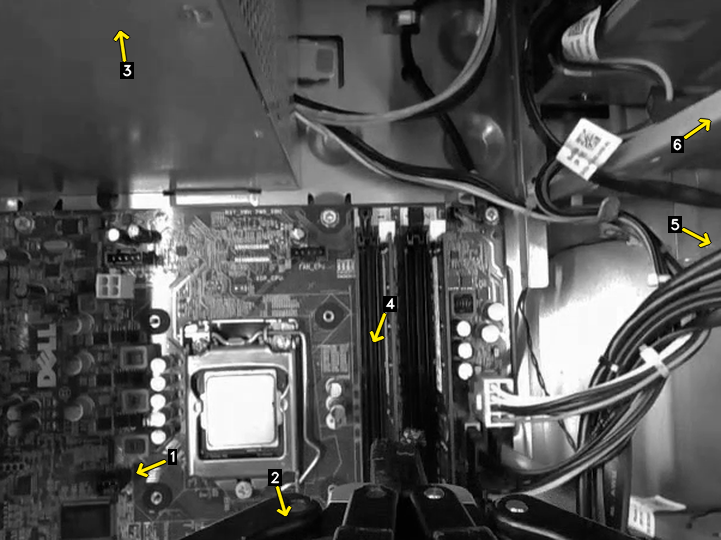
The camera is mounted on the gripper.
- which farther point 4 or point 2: Point 4.
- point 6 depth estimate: 11 centimeters.
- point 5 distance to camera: 17 centimeters.
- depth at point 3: 9 centimeters.
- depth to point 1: 20 centimeters.
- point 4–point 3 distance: 15 centimeters.
